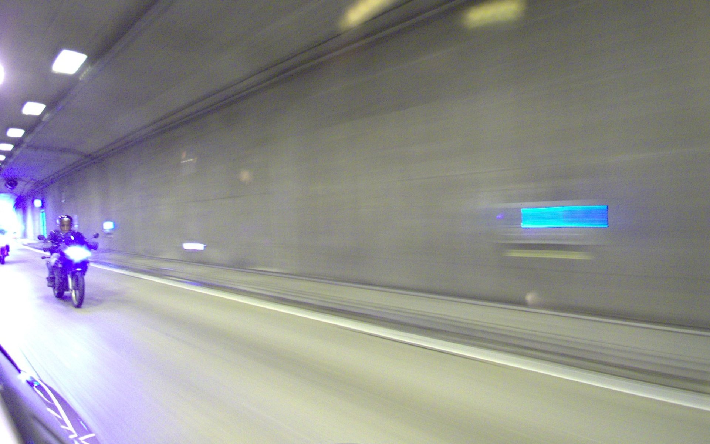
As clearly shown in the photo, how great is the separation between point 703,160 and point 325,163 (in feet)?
19.6

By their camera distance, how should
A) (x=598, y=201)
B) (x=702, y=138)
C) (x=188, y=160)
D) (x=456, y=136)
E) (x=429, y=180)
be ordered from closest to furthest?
(x=702, y=138)
(x=598, y=201)
(x=456, y=136)
(x=429, y=180)
(x=188, y=160)

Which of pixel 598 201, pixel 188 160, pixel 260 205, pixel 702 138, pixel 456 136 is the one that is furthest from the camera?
pixel 188 160

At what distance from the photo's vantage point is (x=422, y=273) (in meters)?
6.45

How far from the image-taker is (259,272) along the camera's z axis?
988 cm

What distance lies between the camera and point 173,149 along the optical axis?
42.7 ft

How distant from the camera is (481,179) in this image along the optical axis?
228 inches

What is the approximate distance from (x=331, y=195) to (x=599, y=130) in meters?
4.83

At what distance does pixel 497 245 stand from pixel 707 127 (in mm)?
2692

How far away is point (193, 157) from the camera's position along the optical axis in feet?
39.6

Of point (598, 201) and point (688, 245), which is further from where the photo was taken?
point (598, 201)

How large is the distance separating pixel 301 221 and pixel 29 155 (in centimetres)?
1955

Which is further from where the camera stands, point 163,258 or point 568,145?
point 163,258

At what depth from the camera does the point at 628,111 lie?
452 centimetres

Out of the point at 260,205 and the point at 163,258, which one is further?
the point at 163,258

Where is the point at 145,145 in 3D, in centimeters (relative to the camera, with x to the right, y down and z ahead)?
(-813, -290, 1471)

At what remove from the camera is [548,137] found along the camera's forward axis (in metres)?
5.10

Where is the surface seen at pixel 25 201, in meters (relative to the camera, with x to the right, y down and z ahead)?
(-37.31, -2.18, 42.51)

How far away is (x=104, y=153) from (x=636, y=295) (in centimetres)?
2097

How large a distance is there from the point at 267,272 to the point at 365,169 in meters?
4.04

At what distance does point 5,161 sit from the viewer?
20584 mm

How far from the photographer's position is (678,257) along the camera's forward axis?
4281 mm

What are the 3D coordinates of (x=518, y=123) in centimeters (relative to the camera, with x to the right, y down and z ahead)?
(247, -138, 539)
